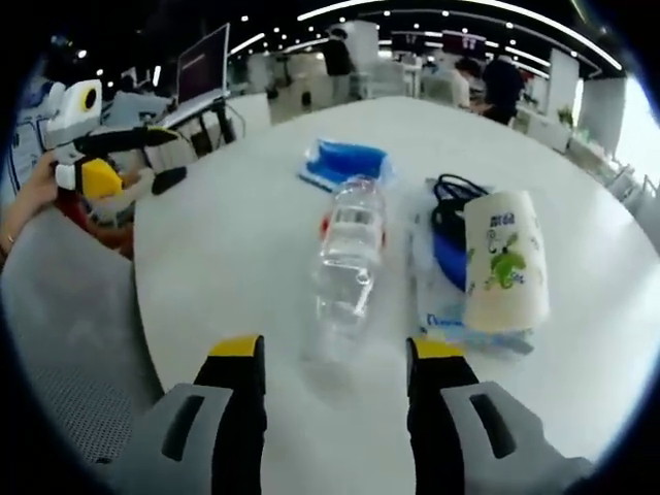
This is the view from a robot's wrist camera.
distance camera the blue pack @ column 345, row 165
Use cm.
28.7 cm
What is the direct line distance between the white table @ column 237, row 248 and the printed paper cup @ column 503, row 258, in cm?
23.6 cm
Guess how far the white table @ column 237, row 248 is from the lens. Use cm.
22.2 cm
The printed paper cup @ column 503, row 258 or the surface at column 378, row 323: which one is nearer the camera?
The printed paper cup @ column 503, row 258
Which object lies further away from the lens, the surface at column 409, row 206 or the surface at column 363, row 92?
The surface at column 363, row 92
